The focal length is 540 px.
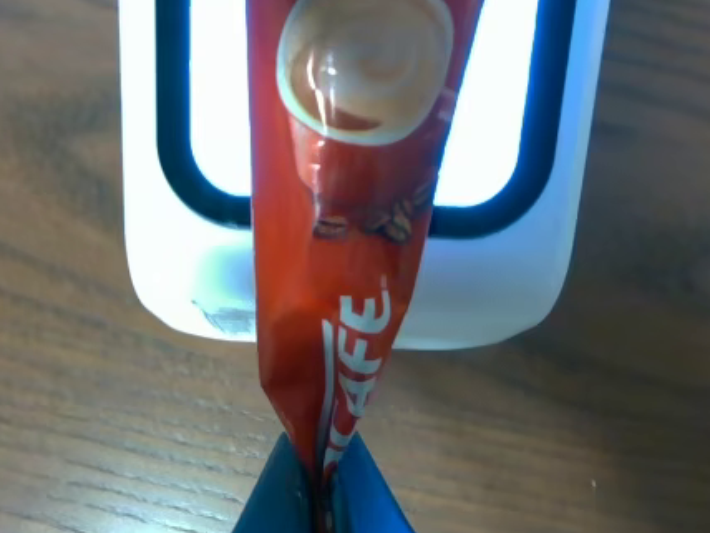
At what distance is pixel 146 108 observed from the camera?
0.095 meters

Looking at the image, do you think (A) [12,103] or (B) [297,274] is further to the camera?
(A) [12,103]

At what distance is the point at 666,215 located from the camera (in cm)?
17.9

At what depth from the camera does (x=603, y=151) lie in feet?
0.591

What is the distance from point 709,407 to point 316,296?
0.165 metres

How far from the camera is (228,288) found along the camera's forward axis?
0.102m

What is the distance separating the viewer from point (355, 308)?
0.199ft

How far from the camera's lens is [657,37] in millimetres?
186

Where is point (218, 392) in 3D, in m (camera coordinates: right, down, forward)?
(-0.042, 0.038, 0.160)

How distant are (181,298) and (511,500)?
120mm

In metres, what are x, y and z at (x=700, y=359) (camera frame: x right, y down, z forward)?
(0.107, 0.029, 0.175)

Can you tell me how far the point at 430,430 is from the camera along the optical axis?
165 millimetres

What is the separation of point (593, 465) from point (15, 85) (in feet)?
0.712

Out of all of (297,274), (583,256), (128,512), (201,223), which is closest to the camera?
(297,274)

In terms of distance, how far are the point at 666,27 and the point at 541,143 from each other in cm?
12.3

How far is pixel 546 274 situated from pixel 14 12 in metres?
0.181

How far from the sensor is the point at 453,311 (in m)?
0.109

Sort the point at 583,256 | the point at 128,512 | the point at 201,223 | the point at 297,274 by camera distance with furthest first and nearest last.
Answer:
1. the point at 583,256
2. the point at 128,512
3. the point at 201,223
4. the point at 297,274

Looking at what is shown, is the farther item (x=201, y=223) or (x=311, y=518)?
(x=201, y=223)

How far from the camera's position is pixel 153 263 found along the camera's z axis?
0.333 feet

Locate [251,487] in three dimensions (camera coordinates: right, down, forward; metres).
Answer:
(-0.031, 0.066, 0.158)

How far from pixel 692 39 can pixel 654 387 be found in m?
0.114

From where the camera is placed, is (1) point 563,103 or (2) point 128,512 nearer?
(1) point 563,103
